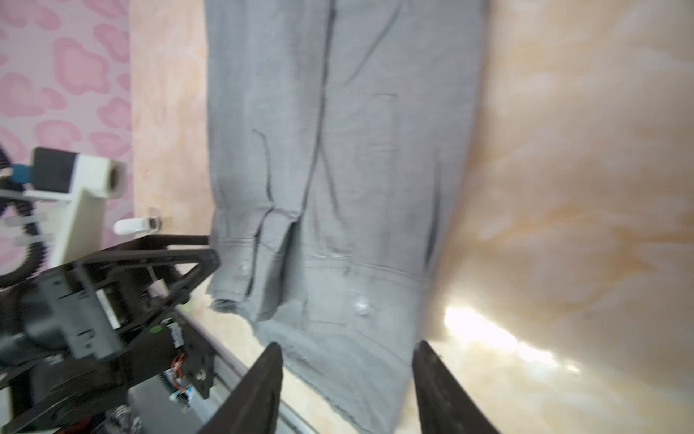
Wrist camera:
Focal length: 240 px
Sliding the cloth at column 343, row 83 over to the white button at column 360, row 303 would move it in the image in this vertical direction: down.
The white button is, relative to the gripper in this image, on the right.
